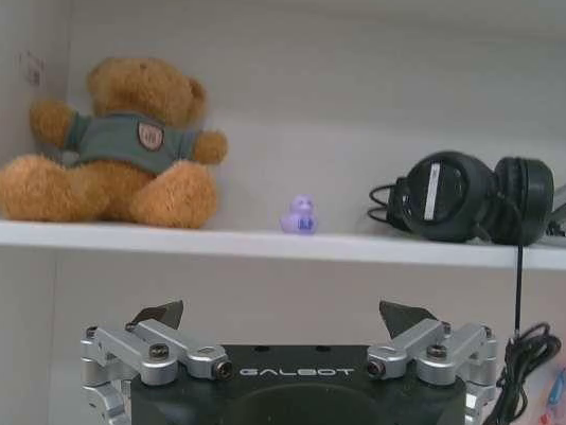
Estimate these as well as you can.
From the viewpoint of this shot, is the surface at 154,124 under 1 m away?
Yep.

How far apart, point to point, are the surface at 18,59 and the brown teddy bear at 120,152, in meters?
Somewhere around 0.139 m.

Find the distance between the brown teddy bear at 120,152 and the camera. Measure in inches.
17.4 in, roughly.

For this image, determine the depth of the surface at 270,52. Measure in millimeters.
Around 601 mm.

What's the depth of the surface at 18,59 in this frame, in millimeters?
The surface at 18,59 sits about 417 mm away.

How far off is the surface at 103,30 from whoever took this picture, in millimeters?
It's about 559 mm away.

